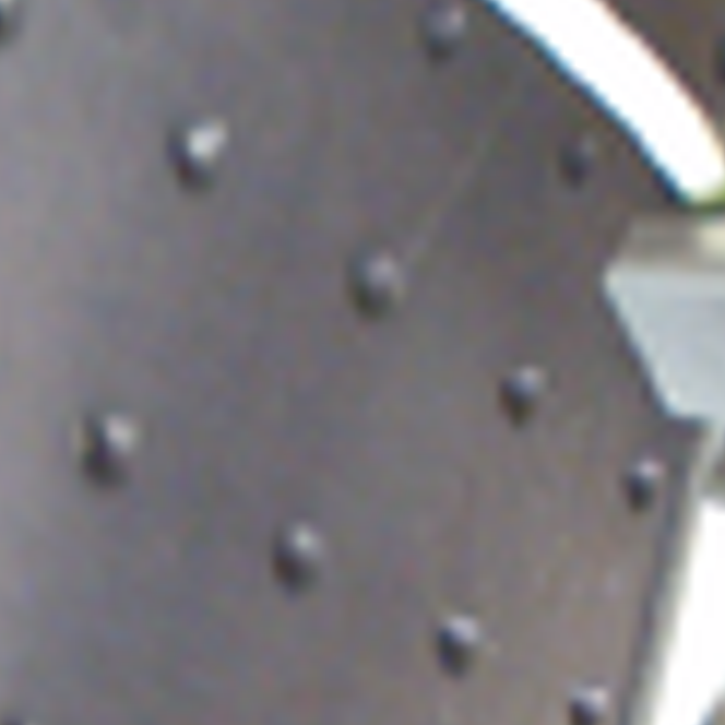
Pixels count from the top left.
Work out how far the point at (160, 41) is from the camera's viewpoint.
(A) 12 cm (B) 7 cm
A
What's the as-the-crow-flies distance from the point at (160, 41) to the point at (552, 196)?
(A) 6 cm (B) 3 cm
A
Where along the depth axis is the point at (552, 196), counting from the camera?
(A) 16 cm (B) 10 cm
A
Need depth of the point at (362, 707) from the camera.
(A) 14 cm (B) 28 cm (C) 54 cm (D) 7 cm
A
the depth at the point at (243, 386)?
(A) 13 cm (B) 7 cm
A
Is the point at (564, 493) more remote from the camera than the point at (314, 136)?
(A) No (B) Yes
B
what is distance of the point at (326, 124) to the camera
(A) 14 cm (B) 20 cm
A
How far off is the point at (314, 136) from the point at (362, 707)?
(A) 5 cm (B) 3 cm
A
